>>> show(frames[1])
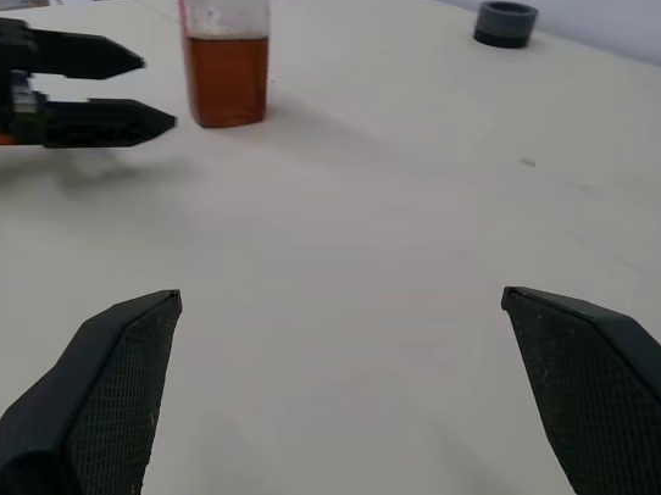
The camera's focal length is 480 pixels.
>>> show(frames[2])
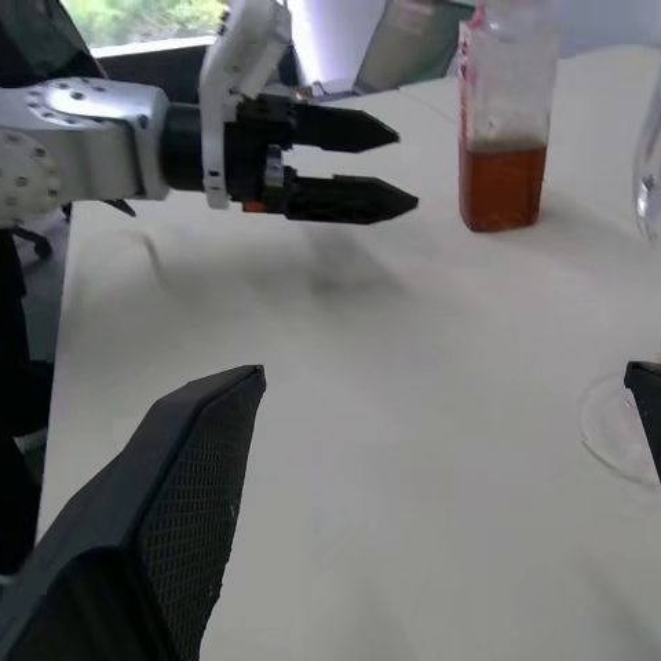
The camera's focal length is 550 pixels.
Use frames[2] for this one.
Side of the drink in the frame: right.
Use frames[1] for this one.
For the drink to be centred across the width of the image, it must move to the right.
